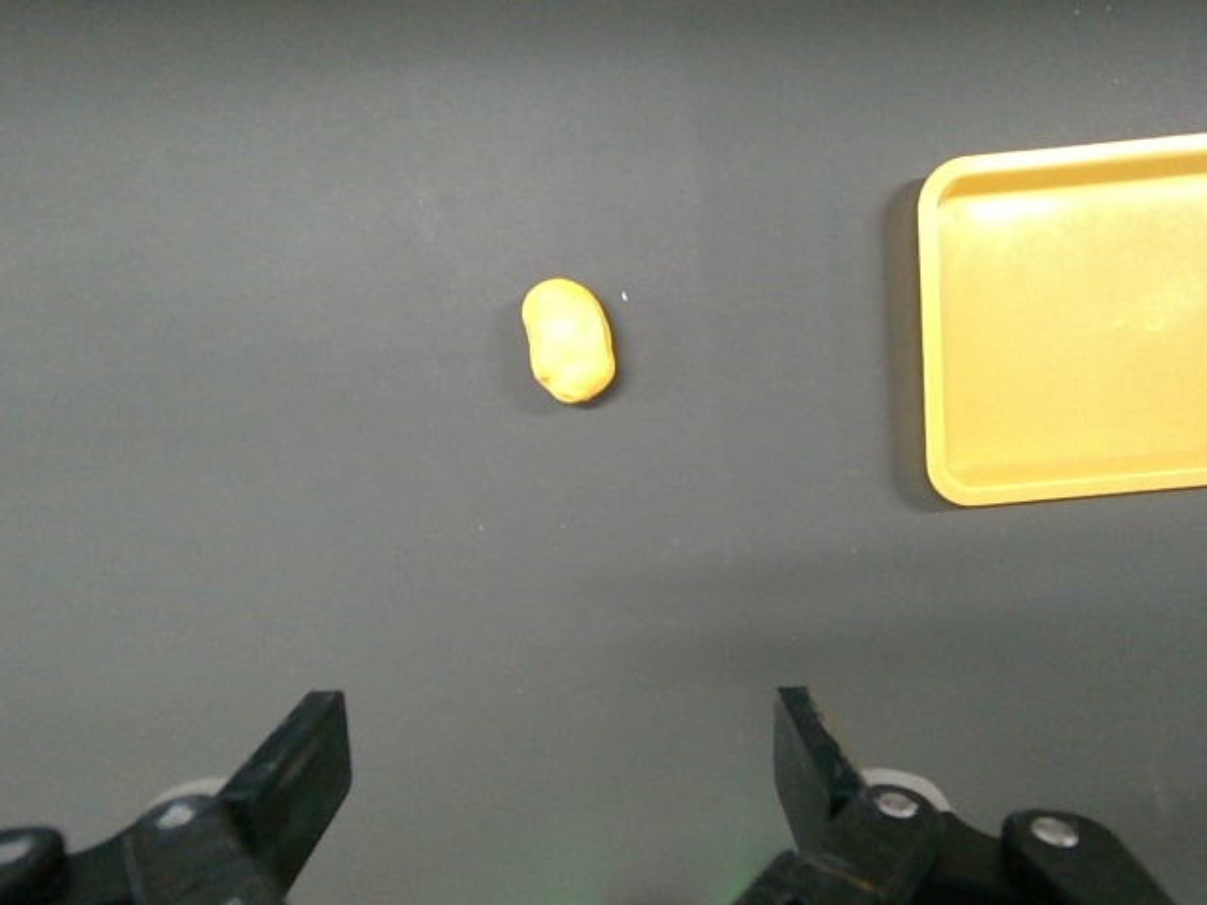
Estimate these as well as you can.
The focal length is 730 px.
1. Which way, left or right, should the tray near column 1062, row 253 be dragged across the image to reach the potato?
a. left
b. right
a. left
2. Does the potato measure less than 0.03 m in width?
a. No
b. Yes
a. No
